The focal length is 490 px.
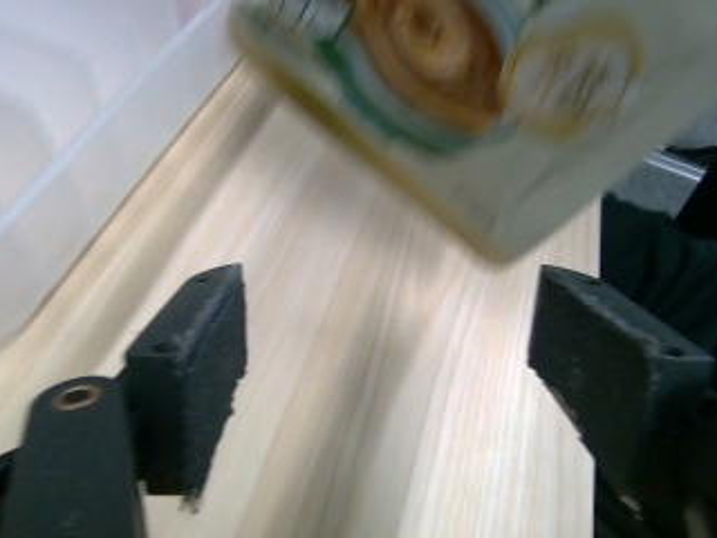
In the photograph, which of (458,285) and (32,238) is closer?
(32,238)

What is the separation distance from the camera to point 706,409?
0.226ft

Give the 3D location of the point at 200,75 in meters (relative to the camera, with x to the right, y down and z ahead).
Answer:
(-0.071, -0.087, 0.215)

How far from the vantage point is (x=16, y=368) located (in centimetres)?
15.5

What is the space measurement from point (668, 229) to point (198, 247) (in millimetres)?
316

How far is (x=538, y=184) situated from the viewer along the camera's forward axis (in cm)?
13.4

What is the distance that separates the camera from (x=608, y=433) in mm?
80

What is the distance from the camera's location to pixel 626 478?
2.94 inches

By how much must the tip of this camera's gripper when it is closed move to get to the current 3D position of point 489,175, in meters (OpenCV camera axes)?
(0.030, -0.034, 0.024)

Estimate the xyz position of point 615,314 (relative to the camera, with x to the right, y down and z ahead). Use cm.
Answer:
(4.2, 0.8, 8.0)

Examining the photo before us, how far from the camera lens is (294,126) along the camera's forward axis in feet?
0.776

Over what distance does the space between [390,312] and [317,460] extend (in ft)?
0.200

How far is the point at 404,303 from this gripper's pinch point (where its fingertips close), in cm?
7.8

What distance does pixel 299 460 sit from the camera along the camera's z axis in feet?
0.506

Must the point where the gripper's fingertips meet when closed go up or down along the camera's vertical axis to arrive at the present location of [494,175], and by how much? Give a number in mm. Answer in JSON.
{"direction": "up", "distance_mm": 34}

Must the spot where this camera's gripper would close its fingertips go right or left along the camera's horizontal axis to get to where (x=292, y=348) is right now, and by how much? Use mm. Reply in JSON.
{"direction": "left", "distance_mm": 31}

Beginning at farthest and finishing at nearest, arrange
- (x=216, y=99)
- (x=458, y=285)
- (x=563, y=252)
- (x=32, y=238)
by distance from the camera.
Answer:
1. (x=216, y=99)
2. (x=563, y=252)
3. (x=458, y=285)
4. (x=32, y=238)

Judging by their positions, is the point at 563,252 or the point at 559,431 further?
the point at 563,252

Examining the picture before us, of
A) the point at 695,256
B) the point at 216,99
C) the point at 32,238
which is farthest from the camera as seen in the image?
the point at 695,256

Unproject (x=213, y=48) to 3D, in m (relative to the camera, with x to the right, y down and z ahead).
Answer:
(-0.065, -0.100, 0.218)

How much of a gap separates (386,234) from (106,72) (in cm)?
16.1

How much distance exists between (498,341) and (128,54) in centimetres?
22.6

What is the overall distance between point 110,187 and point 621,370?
17.4 cm

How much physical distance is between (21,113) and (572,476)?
26.8cm

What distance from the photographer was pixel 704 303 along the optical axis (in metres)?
0.293

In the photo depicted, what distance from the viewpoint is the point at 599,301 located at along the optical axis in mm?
85

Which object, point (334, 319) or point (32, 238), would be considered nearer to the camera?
point (32, 238)
